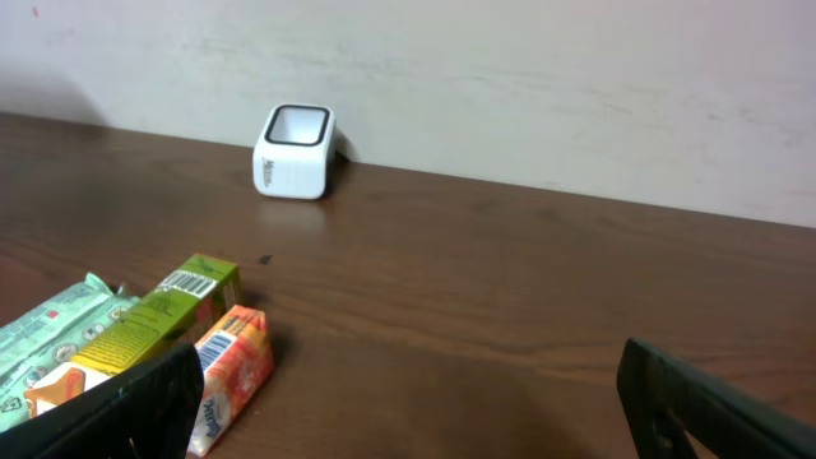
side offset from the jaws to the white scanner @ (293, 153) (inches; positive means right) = -5.2
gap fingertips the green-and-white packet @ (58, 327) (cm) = 28.3
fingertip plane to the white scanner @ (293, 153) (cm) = 40.4
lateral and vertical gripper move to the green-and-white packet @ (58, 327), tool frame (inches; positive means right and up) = -8.9, -3.8
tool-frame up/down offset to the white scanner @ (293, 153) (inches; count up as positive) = -2.0
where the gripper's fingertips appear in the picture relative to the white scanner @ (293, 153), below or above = below
